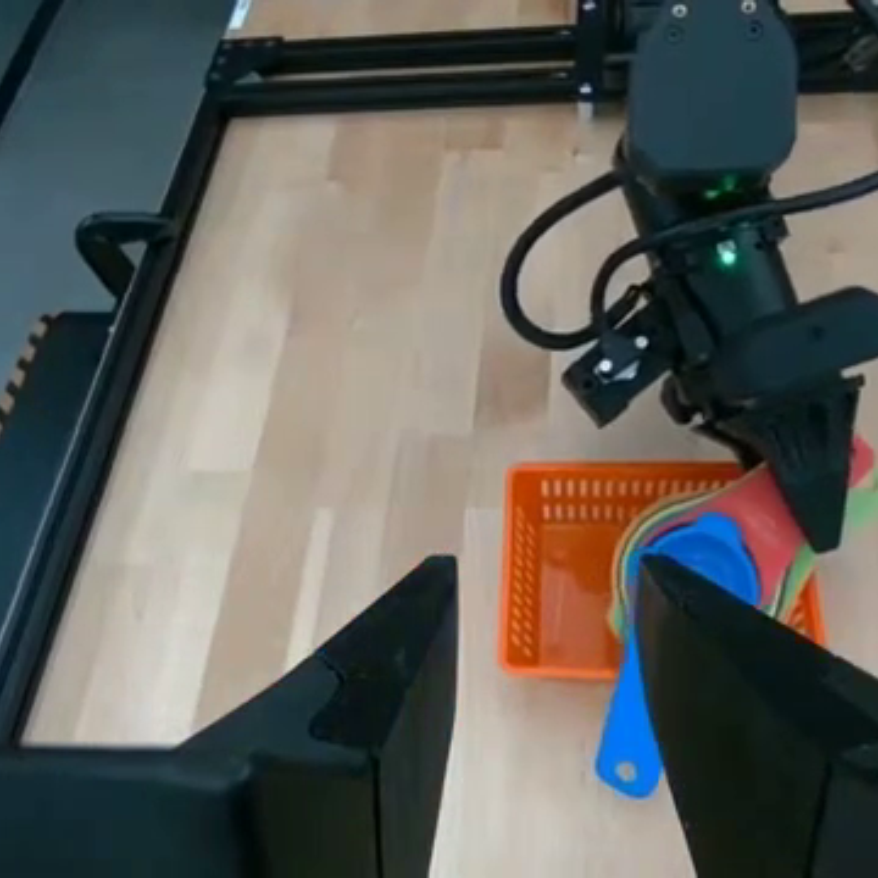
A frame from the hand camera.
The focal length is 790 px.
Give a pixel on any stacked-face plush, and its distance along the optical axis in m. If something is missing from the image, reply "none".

none

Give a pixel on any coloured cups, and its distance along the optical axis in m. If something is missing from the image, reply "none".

(735, 554), 0.332 meters

